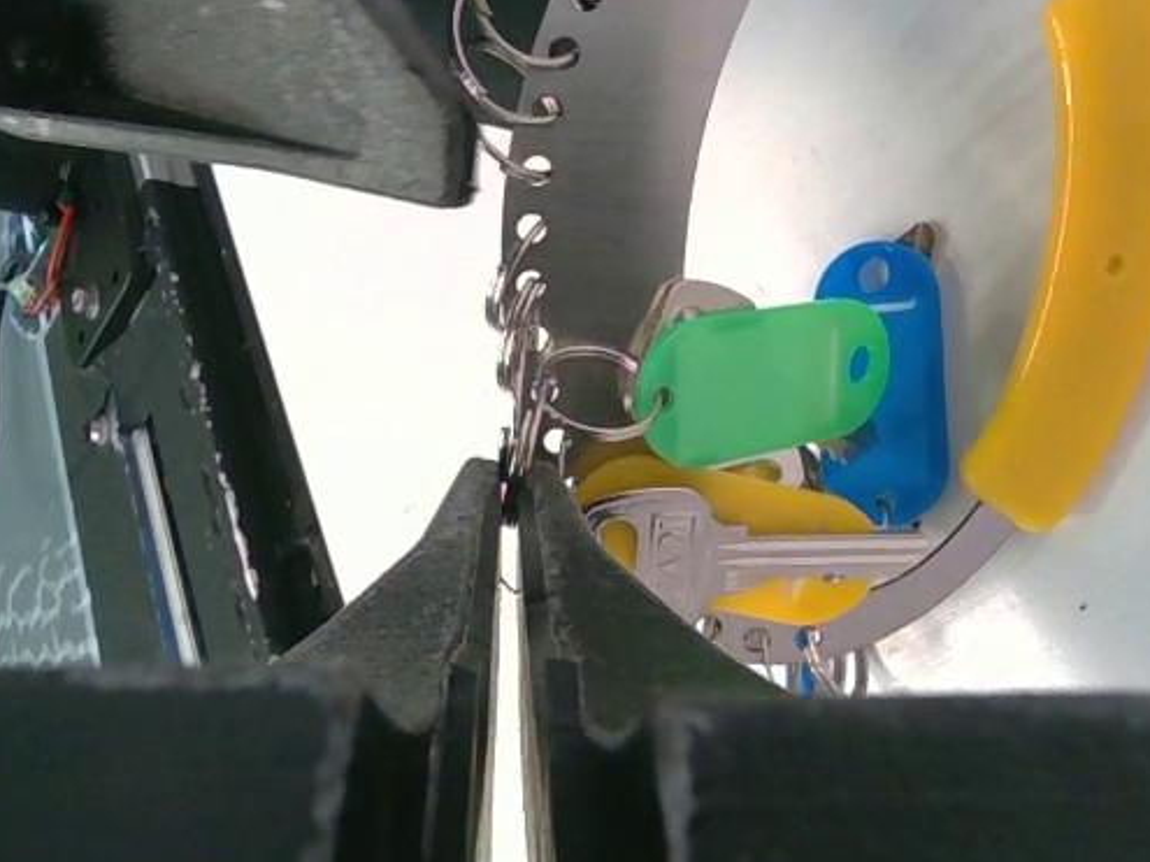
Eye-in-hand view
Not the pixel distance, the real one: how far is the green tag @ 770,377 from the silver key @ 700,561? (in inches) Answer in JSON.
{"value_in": 1}

